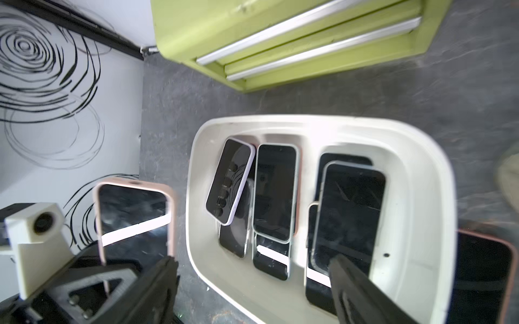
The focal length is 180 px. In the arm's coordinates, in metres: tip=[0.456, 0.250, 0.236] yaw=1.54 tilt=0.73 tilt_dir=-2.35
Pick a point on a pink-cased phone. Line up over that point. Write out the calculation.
Pink-cased phone: at (161, 188)
Going straight down, the gripper lands at: (330, 203)
Gap right in the picture ≈ -0.133 m
Gap up in the picture ≈ 0.026 m
Picture right, in the arm's axes = (cos(yaw), sin(yaw)) = (cos(1.54), sin(1.54)) = (0.031, 1.000)
Picture up, in the arm's axes = (-sin(yaw), cos(yaw)) = (-1.000, 0.031)
Move = gap right · picture right + gap up · picture up = -0.133 · (0.031, 1.000) + 0.026 · (-1.000, 0.031) = (-0.030, -0.132) m
Goal = tip + move = (0.456, 0.250) + (-0.030, -0.132) = (0.426, 0.118) m
Distance to move = √((-0.030)² + (-0.132)²) = 0.135 m
Already lined up (within 0.02 m)? 0.135 ≥ 0.02, so no
